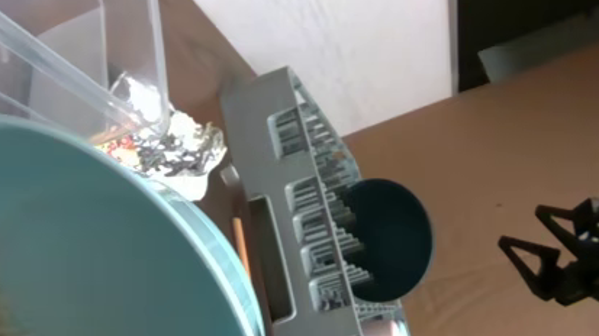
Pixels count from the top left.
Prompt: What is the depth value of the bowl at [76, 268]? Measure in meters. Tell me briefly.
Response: About 0.130 meters.

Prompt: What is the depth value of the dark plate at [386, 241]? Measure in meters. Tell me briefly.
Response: About 0.772 meters.

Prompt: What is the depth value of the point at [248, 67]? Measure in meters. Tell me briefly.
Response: About 0.844 meters.

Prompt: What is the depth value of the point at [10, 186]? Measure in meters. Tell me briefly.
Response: About 0.121 meters.

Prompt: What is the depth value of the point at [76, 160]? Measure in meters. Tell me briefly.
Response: About 0.114 meters.

